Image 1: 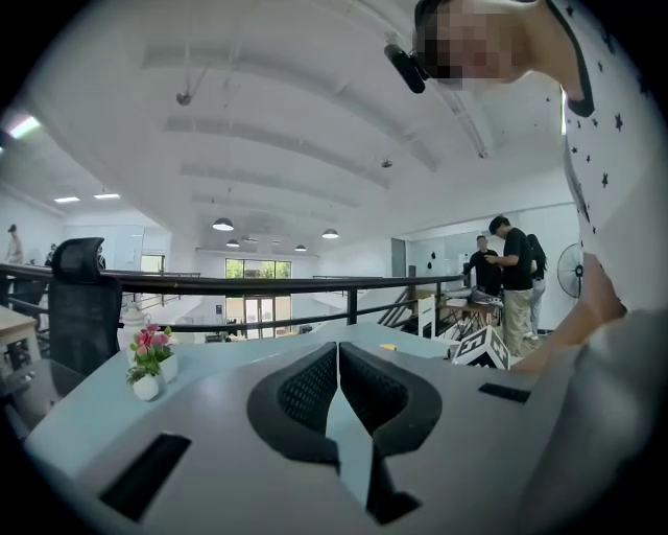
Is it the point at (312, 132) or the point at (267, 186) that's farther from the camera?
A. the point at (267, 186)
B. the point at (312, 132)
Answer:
A. the point at (267, 186)
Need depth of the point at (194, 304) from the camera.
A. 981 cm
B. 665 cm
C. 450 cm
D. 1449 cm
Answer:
C. 450 cm
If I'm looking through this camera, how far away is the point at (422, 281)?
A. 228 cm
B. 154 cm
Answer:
B. 154 cm
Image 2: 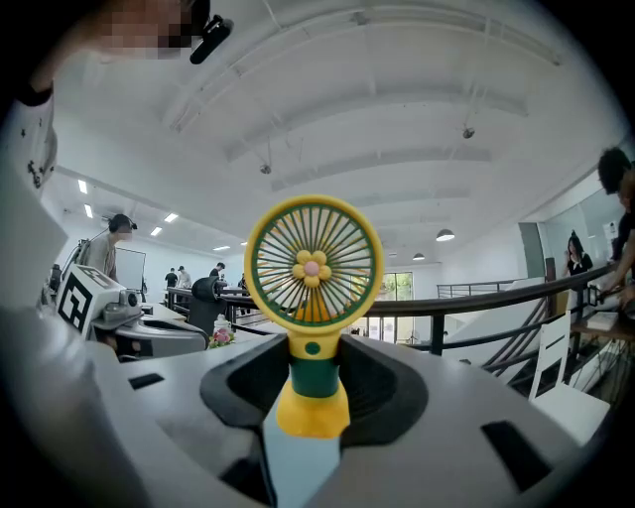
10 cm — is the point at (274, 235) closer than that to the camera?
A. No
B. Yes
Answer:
B. Yes
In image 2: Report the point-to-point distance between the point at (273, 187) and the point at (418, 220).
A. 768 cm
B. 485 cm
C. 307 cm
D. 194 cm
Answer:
B. 485 cm
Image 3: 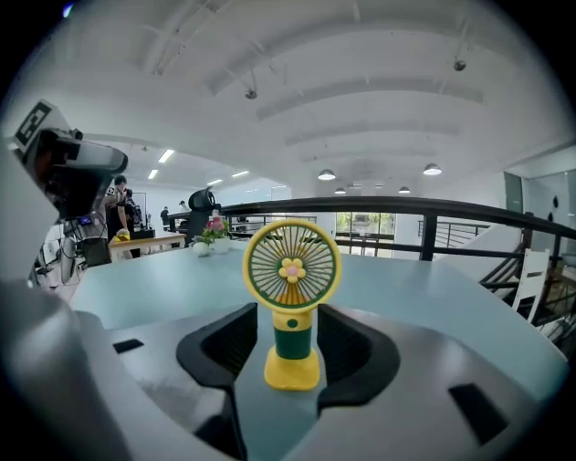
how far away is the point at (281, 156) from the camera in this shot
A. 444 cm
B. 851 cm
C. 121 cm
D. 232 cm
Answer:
A. 444 cm
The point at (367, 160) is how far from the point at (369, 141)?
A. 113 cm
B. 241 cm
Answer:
A. 113 cm
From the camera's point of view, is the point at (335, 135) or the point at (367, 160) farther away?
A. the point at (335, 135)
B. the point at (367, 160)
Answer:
B. the point at (367, 160)
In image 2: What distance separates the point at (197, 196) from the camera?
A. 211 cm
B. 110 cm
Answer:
A. 211 cm
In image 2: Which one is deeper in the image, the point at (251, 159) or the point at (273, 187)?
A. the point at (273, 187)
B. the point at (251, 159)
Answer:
A. the point at (273, 187)
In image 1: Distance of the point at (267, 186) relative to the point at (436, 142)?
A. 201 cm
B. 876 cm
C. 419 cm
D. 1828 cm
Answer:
C. 419 cm
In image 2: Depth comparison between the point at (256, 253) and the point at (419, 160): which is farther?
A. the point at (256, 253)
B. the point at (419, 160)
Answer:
B. the point at (419, 160)
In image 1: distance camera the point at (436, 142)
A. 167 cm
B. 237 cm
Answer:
B. 237 cm
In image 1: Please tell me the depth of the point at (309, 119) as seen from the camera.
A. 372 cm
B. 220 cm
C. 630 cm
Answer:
B. 220 cm
